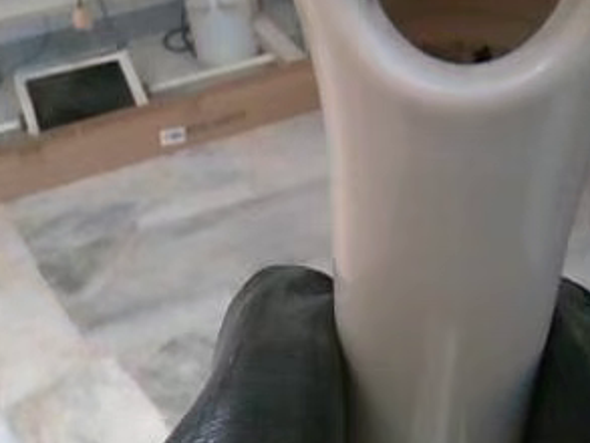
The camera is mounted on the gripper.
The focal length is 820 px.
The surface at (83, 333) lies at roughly 122.8 centimeters from the camera.
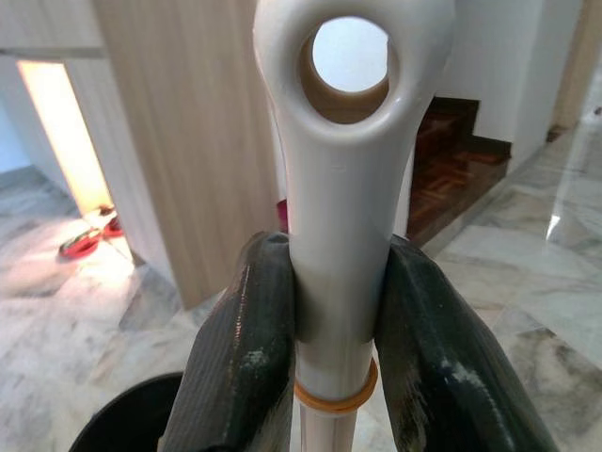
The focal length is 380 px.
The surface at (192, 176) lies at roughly 106.9 centimeters from the camera.
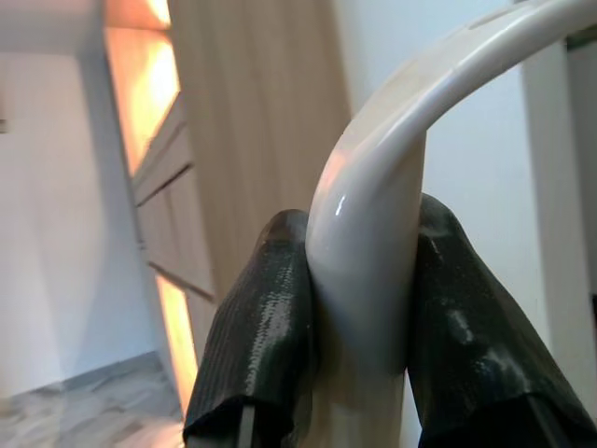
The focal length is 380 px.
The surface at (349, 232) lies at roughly 6.3 centimeters from the camera.
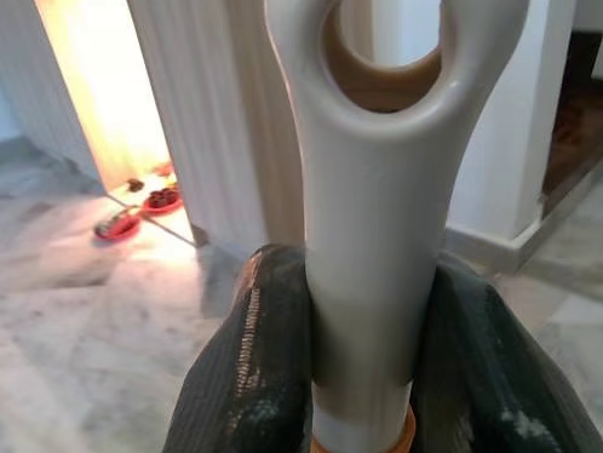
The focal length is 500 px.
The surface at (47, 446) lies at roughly 98.5 centimeters from the camera.
